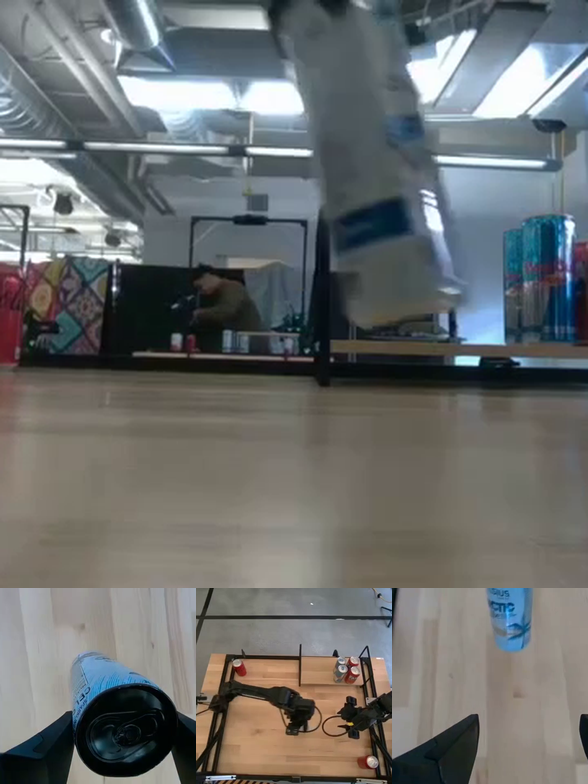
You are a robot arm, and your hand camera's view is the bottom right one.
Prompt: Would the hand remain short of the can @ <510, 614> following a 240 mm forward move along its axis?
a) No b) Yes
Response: a) No

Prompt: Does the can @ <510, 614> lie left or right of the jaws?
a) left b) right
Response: a) left

